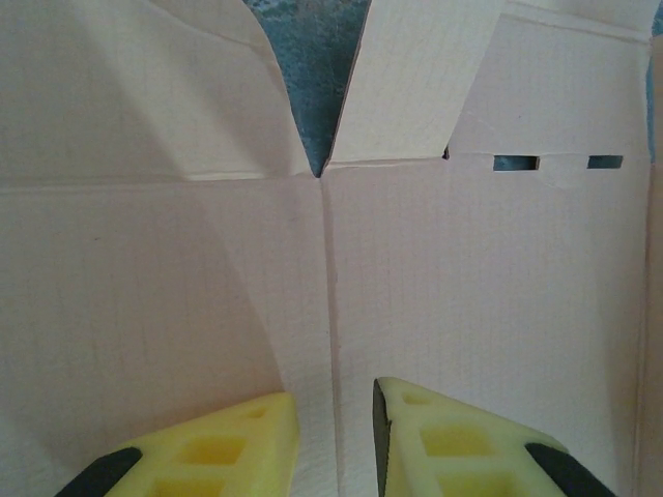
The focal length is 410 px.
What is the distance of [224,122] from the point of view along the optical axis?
0.081 m

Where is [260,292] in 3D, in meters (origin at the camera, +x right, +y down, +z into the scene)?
(-0.014, 0.009, 0.088)

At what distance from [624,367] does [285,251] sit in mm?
156

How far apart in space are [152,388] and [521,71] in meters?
0.129

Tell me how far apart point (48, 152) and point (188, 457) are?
55 mm

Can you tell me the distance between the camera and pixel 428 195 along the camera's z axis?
107 millimetres

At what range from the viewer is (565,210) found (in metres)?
0.136

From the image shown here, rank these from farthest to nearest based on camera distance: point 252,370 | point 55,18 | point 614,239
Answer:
point 614,239
point 252,370
point 55,18

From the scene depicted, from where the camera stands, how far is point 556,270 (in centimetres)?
13.7

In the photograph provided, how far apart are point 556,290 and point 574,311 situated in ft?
0.046

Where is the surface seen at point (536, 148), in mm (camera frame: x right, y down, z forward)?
(65, -32, 126)

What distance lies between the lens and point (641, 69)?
5.88 inches

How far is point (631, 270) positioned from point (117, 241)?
0.181m

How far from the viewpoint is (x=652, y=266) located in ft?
0.537

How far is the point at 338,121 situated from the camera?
0.091 metres

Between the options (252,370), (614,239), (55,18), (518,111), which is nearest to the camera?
(55,18)

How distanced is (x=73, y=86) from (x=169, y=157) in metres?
0.019

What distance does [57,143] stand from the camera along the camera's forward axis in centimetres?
6.8

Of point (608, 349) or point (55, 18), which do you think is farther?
point (608, 349)

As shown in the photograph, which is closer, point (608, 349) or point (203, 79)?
point (203, 79)

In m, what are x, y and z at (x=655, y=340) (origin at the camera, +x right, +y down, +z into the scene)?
(0.136, 0.037, 0.167)

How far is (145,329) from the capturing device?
0.077m

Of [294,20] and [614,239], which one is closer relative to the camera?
[294,20]
